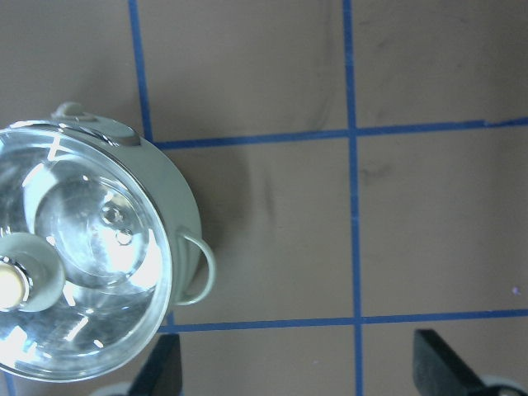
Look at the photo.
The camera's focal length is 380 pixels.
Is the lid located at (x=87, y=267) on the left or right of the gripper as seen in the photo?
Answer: left
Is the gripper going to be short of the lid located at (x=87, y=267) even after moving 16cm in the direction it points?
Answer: yes
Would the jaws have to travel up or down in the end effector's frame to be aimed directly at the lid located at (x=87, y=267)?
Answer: down
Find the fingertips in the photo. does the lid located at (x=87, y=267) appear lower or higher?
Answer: higher
